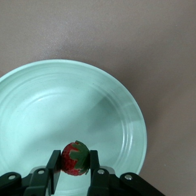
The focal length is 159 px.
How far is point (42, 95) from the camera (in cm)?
18.2
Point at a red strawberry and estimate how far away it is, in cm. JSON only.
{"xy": [69, 161], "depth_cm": 14.5}
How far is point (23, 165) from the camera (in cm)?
19.9
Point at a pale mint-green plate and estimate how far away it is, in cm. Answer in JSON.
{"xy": [1, 98], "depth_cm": 17.0}
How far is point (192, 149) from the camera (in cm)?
21.6
